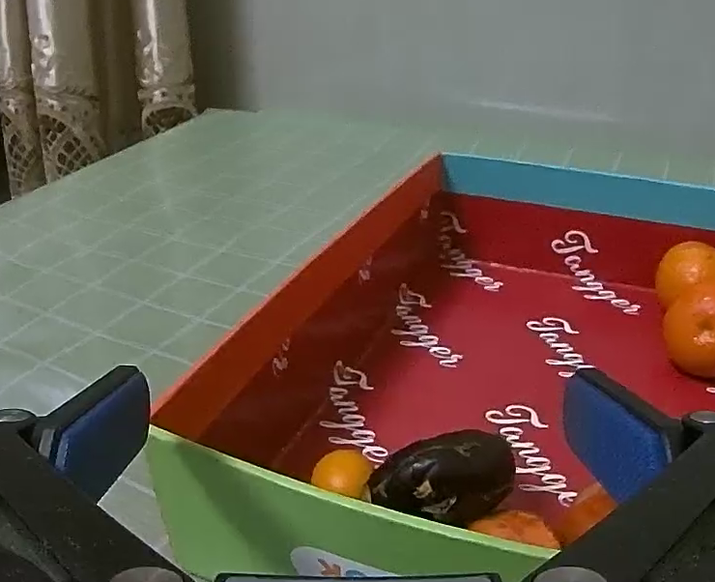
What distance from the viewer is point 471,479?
0.185m

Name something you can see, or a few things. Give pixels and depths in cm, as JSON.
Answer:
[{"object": "box", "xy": [254, 493], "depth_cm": 16.1}]

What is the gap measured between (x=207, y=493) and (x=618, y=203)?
0.243 meters

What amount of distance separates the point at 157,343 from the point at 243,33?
1.589 feet

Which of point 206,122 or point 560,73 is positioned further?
point 206,122

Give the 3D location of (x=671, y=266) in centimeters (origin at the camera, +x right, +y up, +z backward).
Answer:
(13.9, 0.8, -30.0)

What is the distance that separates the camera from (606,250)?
1.118 ft

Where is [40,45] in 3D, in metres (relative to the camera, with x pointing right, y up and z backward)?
(-0.304, 0.226, -0.612)

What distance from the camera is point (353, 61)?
656 mm

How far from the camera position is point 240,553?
0.178 meters

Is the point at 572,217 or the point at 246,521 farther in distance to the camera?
the point at 572,217

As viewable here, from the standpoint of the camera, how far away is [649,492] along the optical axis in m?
0.080

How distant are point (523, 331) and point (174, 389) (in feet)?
0.578

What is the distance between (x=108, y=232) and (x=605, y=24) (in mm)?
411

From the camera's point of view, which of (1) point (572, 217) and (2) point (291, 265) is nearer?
(1) point (572, 217)

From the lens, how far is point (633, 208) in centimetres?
32.6

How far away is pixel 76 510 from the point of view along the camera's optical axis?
7.5 centimetres

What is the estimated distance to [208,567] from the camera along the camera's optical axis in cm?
18.9
